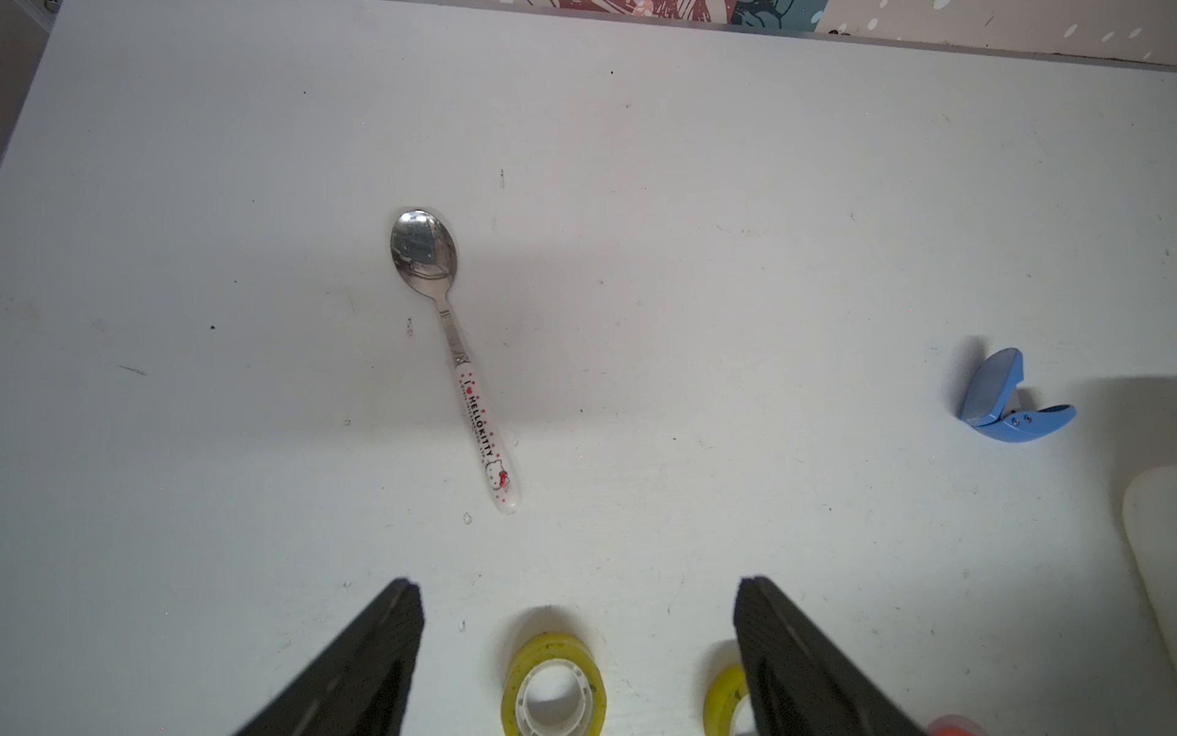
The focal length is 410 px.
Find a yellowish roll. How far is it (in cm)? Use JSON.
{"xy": [553, 650], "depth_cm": 20.0}
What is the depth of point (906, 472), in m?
0.265
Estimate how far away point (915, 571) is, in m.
0.248
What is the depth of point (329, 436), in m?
0.228
